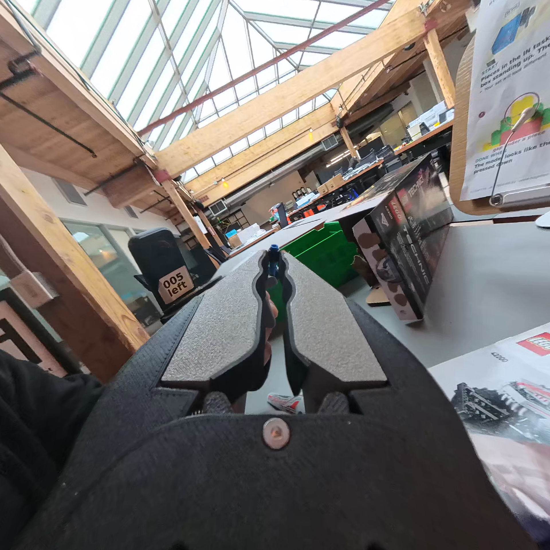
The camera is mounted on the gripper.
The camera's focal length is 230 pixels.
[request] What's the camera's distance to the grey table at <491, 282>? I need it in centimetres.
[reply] 26.2 cm or so.
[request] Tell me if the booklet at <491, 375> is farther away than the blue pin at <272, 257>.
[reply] Yes
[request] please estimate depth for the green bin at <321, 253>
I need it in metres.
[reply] Its depth is about 0.444 m.
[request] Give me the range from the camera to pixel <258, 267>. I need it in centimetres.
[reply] Around 11.4 cm.
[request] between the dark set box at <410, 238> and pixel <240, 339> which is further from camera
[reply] Probably the dark set box at <410, 238>.
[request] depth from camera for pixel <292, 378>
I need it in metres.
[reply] Its depth is about 0.079 m.
